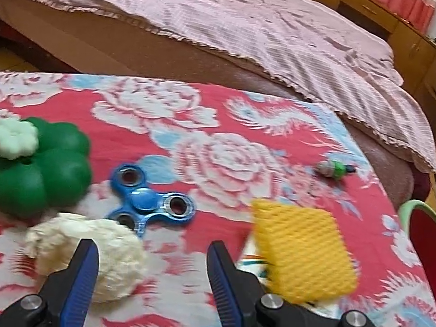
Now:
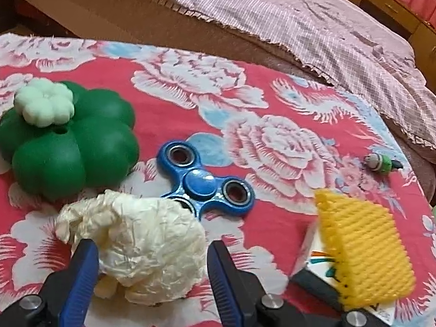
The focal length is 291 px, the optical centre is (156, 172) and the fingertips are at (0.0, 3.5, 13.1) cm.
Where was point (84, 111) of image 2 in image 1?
[46, 144]
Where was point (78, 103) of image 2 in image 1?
[42, 137]
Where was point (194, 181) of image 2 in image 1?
[139, 198]
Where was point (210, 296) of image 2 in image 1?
[153, 294]
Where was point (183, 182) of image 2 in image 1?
[130, 199]
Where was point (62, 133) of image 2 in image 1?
[28, 164]
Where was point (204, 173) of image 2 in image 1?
[149, 190]
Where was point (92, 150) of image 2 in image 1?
[52, 177]
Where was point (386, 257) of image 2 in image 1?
[321, 258]
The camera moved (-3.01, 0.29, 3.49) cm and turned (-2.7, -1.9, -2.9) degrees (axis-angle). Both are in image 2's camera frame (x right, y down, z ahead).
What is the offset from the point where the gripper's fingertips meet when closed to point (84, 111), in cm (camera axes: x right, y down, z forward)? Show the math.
Match in image 1: (46, 144)
Lens distortion: too large to triangulate
Depth ≈ 17.8 cm
Right of the camera ≈ -4.6 cm
Down from the camera ≈ -3.8 cm
Offset = (right, down, depth) − fingertips = (-4.6, -3.8, 17.8) − (0.0, 3.5, 13.1) = (-4.6, -7.3, 4.7) cm
If I closed now, would that point be between the fingertips? no
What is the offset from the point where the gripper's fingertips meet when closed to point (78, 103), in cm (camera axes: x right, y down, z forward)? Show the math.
Match in image 1: (42, 137)
Lens distortion: too large to triangulate
Depth ≈ 18.1 cm
Right of the camera ≈ -5.0 cm
Down from the camera ≈ -4.5 cm
Offset = (right, down, depth) − fingertips = (-5.0, -4.5, 18.1) − (0.0, 3.5, 13.1) = (-5.0, -8.0, 5.0) cm
If I closed now, would that point be between the fingertips? no
